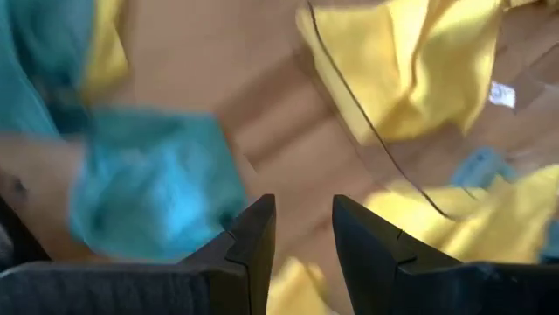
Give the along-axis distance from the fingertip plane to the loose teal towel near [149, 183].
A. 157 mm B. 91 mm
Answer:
A
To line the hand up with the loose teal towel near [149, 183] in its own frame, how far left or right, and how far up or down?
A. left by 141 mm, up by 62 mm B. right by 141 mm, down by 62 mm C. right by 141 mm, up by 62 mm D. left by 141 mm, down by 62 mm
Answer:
D
